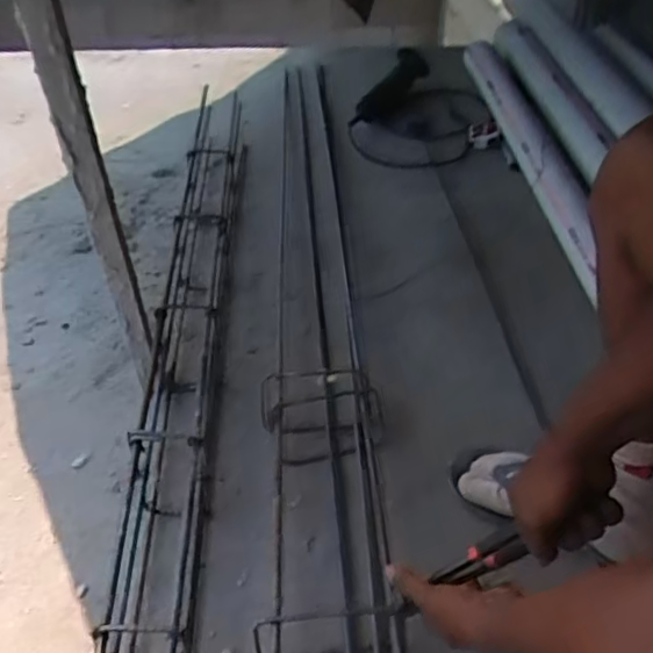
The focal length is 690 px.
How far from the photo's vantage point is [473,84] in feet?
5.621

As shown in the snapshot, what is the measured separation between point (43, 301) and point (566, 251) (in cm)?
91.9

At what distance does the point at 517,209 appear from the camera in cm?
137.4

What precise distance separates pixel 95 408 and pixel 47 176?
745 millimetres

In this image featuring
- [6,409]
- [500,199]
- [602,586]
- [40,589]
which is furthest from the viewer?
[500,199]

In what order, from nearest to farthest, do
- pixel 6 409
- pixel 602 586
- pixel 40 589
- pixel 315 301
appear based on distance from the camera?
pixel 602 586, pixel 40 589, pixel 6 409, pixel 315 301

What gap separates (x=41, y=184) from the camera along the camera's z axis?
1.528 meters

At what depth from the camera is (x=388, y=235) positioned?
138.4cm

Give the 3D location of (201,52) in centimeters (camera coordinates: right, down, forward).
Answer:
(-33.3, -72.9, 184.5)

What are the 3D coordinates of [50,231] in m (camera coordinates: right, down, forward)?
(-0.535, -0.184, 1.343)

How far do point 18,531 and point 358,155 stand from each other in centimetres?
103.2

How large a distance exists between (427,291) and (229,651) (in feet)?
2.272

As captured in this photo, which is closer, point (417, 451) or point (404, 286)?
point (417, 451)

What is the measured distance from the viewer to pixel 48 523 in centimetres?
87.3

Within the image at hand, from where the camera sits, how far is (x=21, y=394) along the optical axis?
104.7 centimetres

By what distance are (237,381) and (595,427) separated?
0.592m

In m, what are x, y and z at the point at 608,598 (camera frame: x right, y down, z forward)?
(0.165, 0.160, 0.406)

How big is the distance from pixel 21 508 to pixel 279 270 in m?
0.573

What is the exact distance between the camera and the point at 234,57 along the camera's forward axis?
1.810m

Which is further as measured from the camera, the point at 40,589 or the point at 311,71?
the point at 311,71

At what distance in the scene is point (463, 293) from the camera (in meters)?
1.232

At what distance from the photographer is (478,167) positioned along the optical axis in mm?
1479

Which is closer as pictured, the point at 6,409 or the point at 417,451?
the point at 417,451
